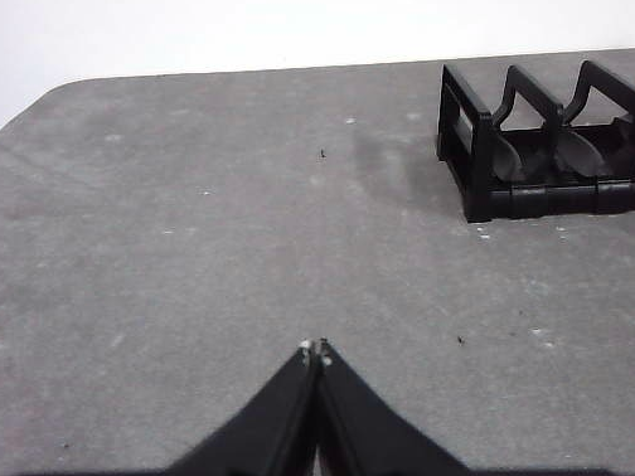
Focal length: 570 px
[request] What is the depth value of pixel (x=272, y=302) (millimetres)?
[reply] about 339 millimetres
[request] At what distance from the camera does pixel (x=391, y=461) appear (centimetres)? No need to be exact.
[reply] about 8 centimetres
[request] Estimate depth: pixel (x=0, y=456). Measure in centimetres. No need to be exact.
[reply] about 26 centimetres
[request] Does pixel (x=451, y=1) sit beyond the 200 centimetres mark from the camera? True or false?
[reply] false
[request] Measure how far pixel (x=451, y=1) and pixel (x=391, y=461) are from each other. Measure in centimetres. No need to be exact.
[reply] about 75 centimetres
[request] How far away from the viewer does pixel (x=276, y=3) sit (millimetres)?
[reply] about 728 millimetres
